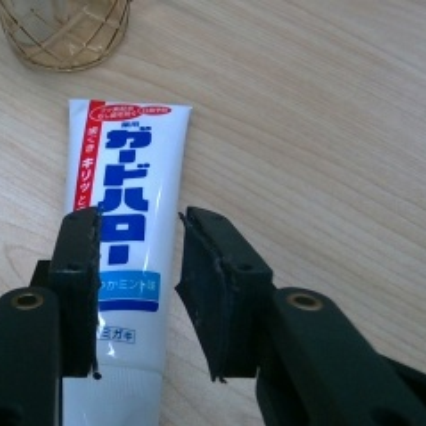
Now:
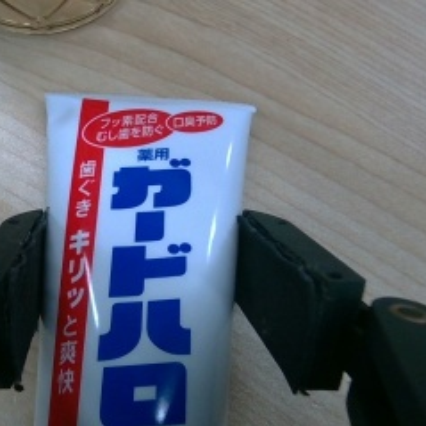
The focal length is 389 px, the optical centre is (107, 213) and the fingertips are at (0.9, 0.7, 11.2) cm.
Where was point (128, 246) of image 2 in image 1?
[115, 164]
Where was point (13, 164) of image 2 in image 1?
[47, 141]
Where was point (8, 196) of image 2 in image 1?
[44, 158]
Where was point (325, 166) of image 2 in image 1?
[239, 142]
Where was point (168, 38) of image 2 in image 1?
[142, 74]
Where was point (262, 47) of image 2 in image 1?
[199, 79]
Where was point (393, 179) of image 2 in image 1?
[282, 150]
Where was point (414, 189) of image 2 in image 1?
[295, 156]
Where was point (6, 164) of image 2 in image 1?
[42, 140]
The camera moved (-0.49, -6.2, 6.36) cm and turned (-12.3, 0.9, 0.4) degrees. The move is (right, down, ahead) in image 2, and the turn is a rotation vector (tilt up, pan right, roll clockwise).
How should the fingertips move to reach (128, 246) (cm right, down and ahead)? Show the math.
Same point in image 1: (115, 164)
Lens distortion: small
With the camera's turn undone = (115, 164) rotated by (12.3, -0.9, -0.4) degrees = (108, 75)
Shift in y = 75 - 246 = -171 px
Pixels from centre = 75 - 213 = -138 px
Depth = (focal length · move down - pixels from centre · move ahead) / shift = (389 · (-6.2) - (-138) · 6.36) / (-171) = (-2411.8 - (-877.68)) / (-171) = -1534.12 / (-171) = 9.0 cm
Right of the camera = (x - centre x) · depth / focal length = (128 - 107) · 9.0 / 389 = 0.5 cm
Down from the camera = (y - centre y) · depth / focal length = (246 - 213) · 9.0 / 389 = 0.8 cm
Offset = (right, down, depth) - fingertips = (0.5, 0.8, 9.0) - (0.9, 0.7, 11.2) = (-0.4, 0.1, -2.2) cm
If I closed now, would that point be between the fingertips? yes
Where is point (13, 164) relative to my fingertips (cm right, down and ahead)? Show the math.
Same point in image 1: (47, 141)
Lens distortion: small
With the camera's turn undone = (47, 141) rotated by (12.3, -0.9, -0.4) degrees = (36, 50)
Shift in y = 50 - 164 = -114 px
Pixels from centre = 50 - 213 = -163 px
Depth = (focal length · move down - pixels from centre · move ahead) / shift = (389 · (-6.2) - (-163) · 6.36) / (-114) = (-2411.8 - (-1036.68)) / (-114) = -1375.12 / (-114) = 12.1 cm
Right of the camera = (x - centre x) · depth / focal length = (13 - 107) · 12.1 / 389 = -2.9 cm
Down from the camera = (y - centre y) · depth / focal length = (164 - 213) · 12.1 / 389 = -1.5 cm
Offset = (right, down, depth) - fingertips = (-2.9, -1.5, 12.1) - (0.9, 0.7, 11.2) = (-3.8, -2.2, 0.9) cm
If I closed now, would that point be between the fingertips? maybe
